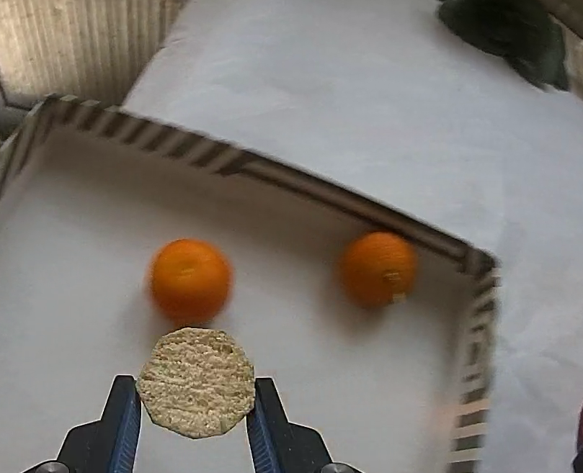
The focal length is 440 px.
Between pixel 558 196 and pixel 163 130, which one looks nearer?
pixel 163 130

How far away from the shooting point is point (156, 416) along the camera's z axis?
0.101 m

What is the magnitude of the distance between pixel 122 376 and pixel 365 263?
11.0 centimetres

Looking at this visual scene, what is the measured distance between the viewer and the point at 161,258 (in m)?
0.162

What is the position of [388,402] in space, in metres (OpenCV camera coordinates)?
(0.045, 0.070, 0.182)

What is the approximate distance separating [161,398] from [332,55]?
0.267 meters

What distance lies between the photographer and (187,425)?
10.2cm

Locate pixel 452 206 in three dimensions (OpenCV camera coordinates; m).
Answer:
(0.096, -0.019, 0.253)

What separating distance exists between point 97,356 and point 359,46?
10.97 inches

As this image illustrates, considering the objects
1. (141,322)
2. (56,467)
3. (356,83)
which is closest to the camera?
(56,467)

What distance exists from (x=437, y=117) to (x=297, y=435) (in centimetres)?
25.7

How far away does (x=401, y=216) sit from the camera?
0.191 m

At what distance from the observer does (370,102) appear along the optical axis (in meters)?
0.280

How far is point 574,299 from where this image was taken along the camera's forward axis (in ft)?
0.816

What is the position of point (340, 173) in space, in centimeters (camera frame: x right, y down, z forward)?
(2.7, -3.5, 24.2)

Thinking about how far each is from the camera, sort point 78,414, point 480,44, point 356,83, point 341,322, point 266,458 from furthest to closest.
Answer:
point 480,44, point 356,83, point 341,322, point 78,414, point 266,458

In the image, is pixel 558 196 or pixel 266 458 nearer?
pixel 266 458

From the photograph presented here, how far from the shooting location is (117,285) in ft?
0.580

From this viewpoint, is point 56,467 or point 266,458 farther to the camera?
point 266,458

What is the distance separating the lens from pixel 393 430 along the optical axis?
176 millimetres

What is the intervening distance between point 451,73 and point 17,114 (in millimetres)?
1130

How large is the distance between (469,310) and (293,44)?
20.9 centimetres

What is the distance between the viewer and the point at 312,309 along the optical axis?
0.194 metres
